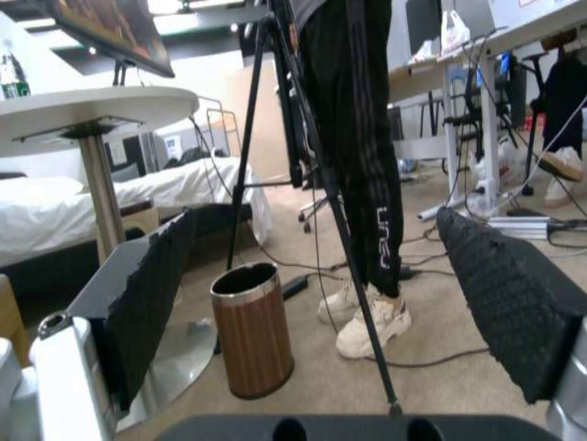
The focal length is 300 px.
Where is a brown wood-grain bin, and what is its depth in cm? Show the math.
Pixel: (252, 328)
Edges: (219, 337), (287, 325)
Size in the image = √((287 - 219)² + (337 - 325)²) = 69 px
Physical size ≈ 20.2 cm
Depth = focal length × physical size / size in the image = 300 × 20.2 / 69 = 87.8 cm
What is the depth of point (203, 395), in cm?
93.5
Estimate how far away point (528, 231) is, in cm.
120.5
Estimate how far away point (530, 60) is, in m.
1.870
